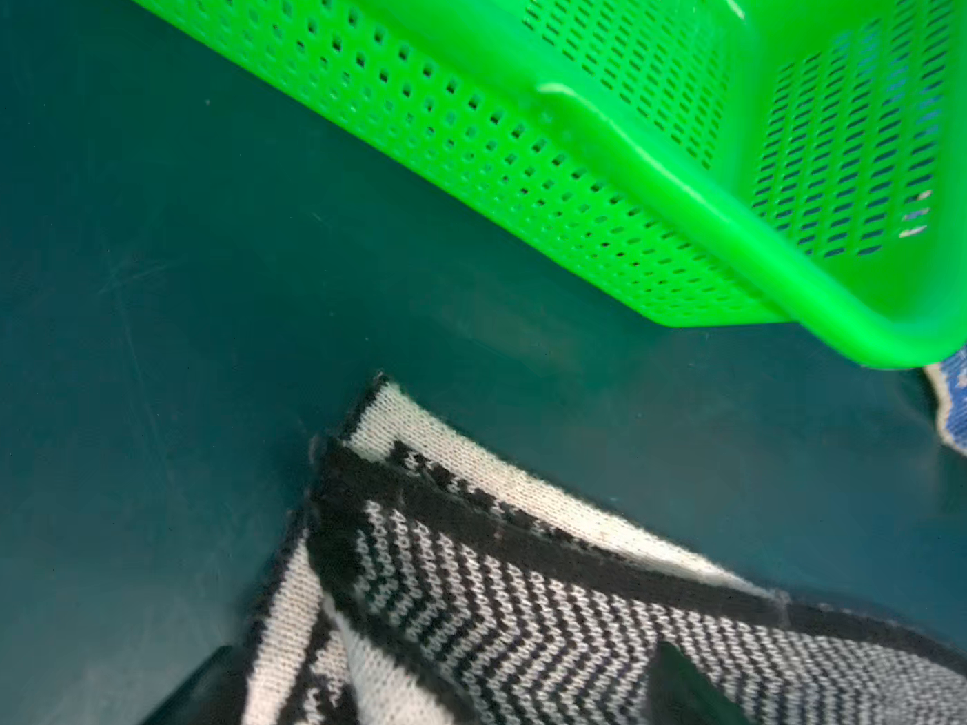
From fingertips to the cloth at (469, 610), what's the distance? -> 3.3 inches
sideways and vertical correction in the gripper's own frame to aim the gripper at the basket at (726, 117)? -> right 6.0 inches, up 3.7 inches
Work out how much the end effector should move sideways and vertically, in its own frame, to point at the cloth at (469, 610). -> right 0.3 inches, down 2.5 inches
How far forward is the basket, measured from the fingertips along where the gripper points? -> 8.7 inches
